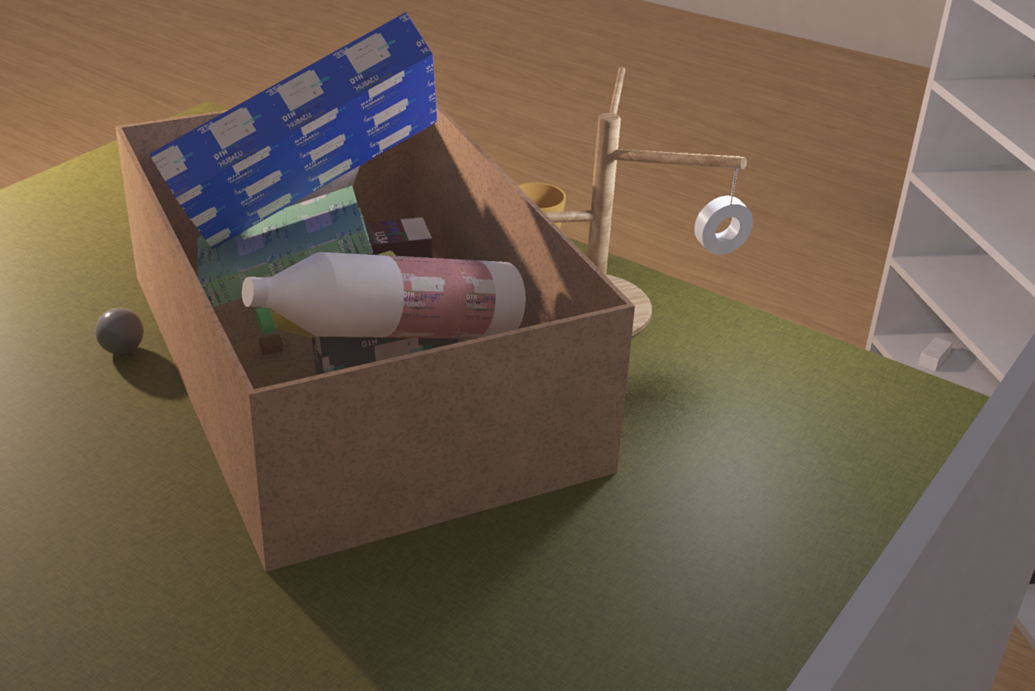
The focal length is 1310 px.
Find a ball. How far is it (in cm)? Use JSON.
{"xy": [119, 331], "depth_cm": 156.6}
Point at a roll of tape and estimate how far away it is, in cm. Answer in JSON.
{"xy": [732, 233], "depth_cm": 154.5}
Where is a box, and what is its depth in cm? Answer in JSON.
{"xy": [302, 132], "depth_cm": 136.5}
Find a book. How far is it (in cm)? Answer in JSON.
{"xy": [282, 243], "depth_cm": 148.5}
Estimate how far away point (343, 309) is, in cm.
134.0
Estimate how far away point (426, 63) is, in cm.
138.6
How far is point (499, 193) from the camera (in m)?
1.577
